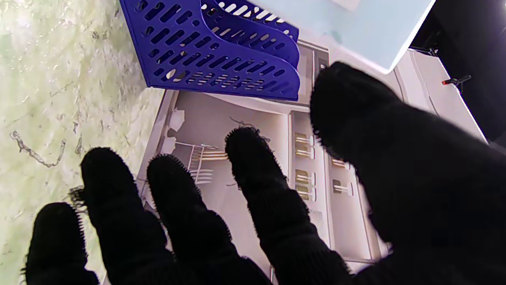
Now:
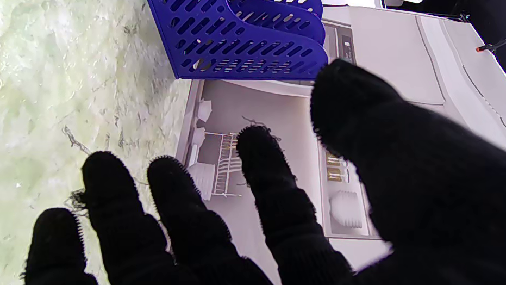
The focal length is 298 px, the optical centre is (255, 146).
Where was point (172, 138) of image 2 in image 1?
[138, 146]
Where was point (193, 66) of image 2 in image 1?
[166, 75]
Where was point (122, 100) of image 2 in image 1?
[84, 106]
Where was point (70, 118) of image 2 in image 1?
[20, 123]
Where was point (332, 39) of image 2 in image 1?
[309, 61]
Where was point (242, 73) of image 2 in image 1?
[215, 87]
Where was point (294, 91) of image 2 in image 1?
[269, 107]
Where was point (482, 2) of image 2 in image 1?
[451, 38]
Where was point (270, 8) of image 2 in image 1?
[247, 27]
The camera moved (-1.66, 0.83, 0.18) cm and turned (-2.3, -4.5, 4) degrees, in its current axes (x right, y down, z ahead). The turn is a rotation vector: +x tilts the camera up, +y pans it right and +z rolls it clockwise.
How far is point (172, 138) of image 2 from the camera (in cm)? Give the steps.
In image 1: (138, 146)
Lens distortion: small
Corrected for the turn = (138, 146) rotated by (2.3, 4.5, -4) degrees = (164, 141)
Parallax in x = 164 - 172 = -8 px, too small to triangulate
Depth by eye ~ 60.7 cm
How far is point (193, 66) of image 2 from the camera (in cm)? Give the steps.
In image 1: (166, 75)
Lens distortion: small
Corrected for the turn = (166, 75) rotated by (2.3, 4.5, -4) degrees = (185, 69)
Parallax in x = 185 - 193 = -8 px, too small to triangulate
Depth by eye ~ 61.1 cm
